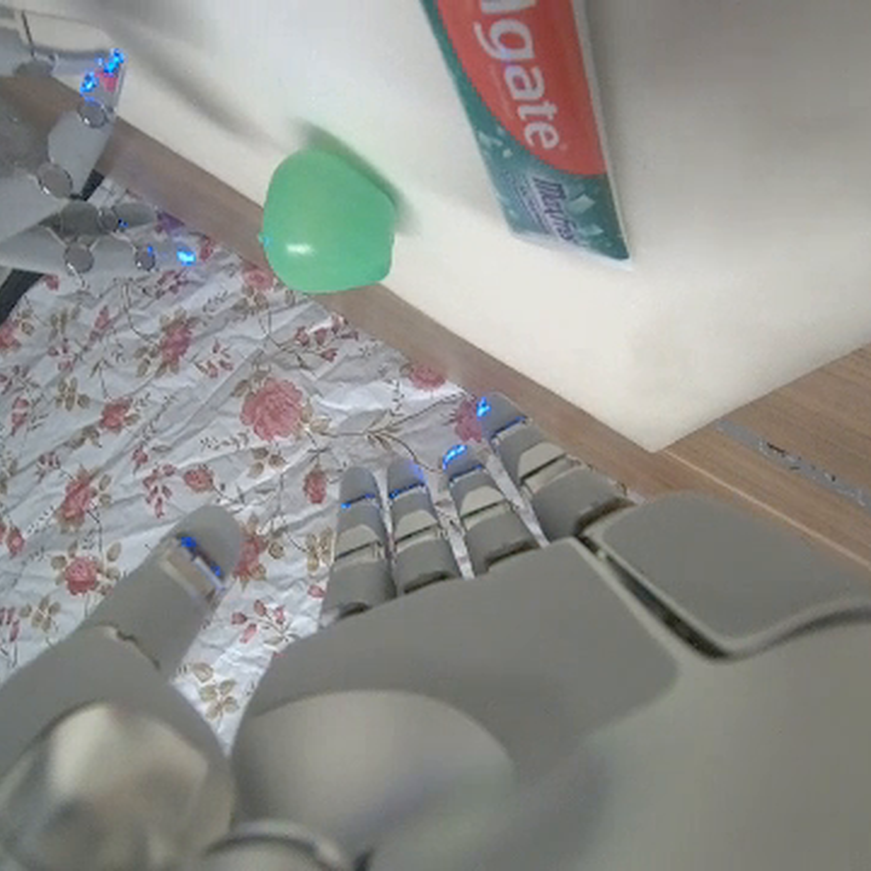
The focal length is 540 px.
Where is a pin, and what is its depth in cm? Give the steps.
Position in the image: (327, 218)
Opposite edges: (264, 203), (394, 228)
Apparent size = sqrt((394 - 264)**2 + (228 - 203)**2) = 132 px
Real size ~ 7.1 cm
Distance = focal length * real size / apparent size = 540 * 7.1 / 132 = 29.0 cm
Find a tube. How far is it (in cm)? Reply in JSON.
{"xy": [533, 122], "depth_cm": 15.7}
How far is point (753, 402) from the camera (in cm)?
29.1
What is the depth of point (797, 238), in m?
0.170
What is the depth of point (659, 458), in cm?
45.3
